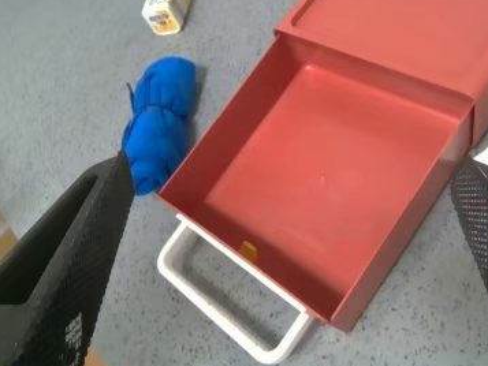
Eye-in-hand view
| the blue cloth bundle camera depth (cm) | 44.0 |
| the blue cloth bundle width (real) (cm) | 6.0 |
